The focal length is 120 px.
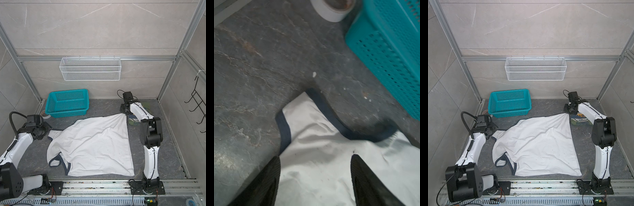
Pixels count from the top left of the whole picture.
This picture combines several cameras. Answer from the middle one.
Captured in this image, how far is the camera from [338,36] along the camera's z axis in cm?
24.2

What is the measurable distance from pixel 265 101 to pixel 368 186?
176 mm

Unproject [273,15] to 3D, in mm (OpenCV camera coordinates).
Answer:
(-75, -142, 196)

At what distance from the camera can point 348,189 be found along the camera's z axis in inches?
8.93

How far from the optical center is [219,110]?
0.169 m

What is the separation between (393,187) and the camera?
0.903ft

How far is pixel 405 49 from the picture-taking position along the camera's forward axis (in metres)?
0.158

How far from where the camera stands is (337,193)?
0.223m

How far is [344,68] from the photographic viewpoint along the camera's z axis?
24.8 cm

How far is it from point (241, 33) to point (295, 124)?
0.532 feet

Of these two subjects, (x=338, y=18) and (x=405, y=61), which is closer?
(x=405, y=61)

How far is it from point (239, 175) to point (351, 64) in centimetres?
27.7

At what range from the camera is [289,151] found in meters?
0.198

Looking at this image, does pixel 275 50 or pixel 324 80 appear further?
pixel 324 80

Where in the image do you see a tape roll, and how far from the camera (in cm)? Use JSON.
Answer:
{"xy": [331, 10], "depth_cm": 21.5}

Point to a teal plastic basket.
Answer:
[419,62]

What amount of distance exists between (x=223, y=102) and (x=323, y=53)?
186 mm

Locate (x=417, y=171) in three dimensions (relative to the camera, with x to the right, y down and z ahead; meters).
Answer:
(0.256, 0.162, 0.299)

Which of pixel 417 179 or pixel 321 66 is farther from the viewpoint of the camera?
pixel 417 179
